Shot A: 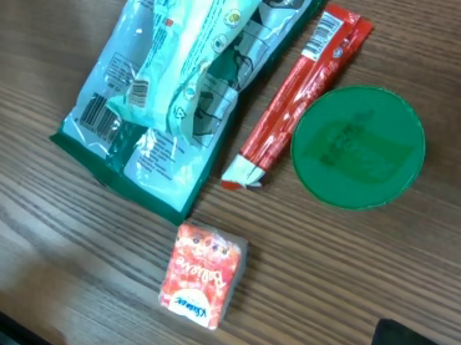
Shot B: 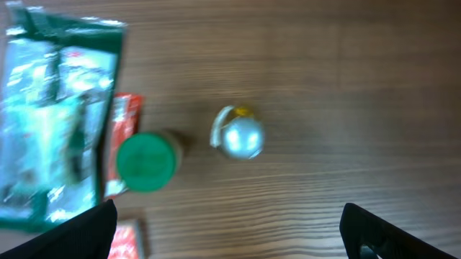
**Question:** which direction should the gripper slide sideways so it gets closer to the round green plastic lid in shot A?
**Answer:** right

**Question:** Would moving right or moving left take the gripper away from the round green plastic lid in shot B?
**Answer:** right

